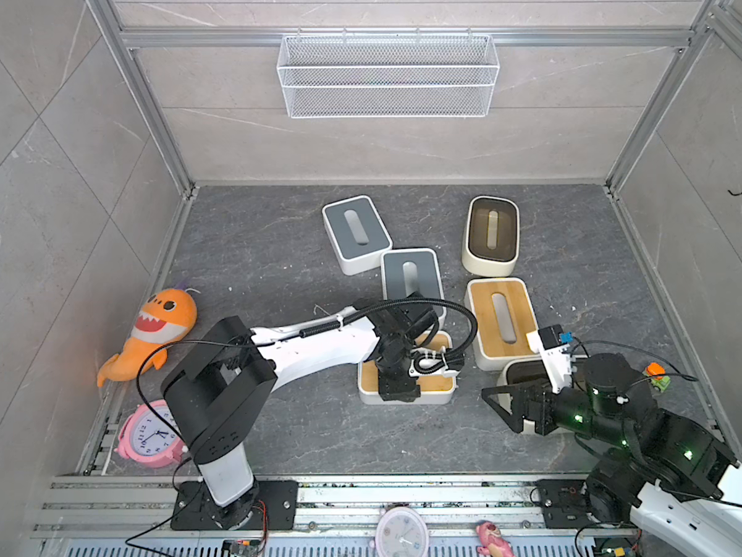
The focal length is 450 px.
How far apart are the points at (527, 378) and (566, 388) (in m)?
0.094
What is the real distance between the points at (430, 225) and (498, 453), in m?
0.531
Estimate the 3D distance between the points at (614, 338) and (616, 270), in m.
0.183
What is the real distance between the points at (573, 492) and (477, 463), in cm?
16.1
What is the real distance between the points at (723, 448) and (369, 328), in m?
0.437
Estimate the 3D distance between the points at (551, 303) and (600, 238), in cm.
24.9
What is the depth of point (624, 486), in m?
0.644
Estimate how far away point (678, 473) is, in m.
0.510
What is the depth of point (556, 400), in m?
0.638
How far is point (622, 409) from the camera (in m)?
0.553
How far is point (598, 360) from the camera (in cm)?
58.3
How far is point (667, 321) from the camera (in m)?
1.014
